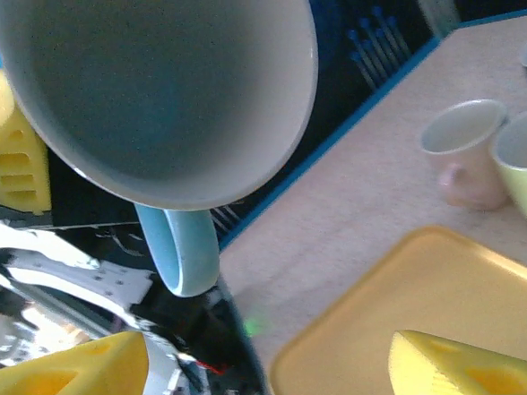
Question: Comparing closeness to the camera, which of these claims is accurate: the blue handle @ (180, 237) is nearer or the pale mug @ (521, 147) is nearer?
Answer: the blue handle is nearer

Question: From the camera's spot, on which side of the blue handle @ (180, 237) should I tell someone to look for the pale mug @ (521, 147), left or right?
Answer: right

Question: Which way in the image should the blue handle @ (180, 237) be dragged so it ends up nearer the pale mug @ (521, 147), left or right?
Answer: right

Question: Would the blue handle @ (180, 237) lead if the pale mug @ (521, 147) and the blue handle @ (180, 237) got reeled in toward the camera together?
Answer: yes

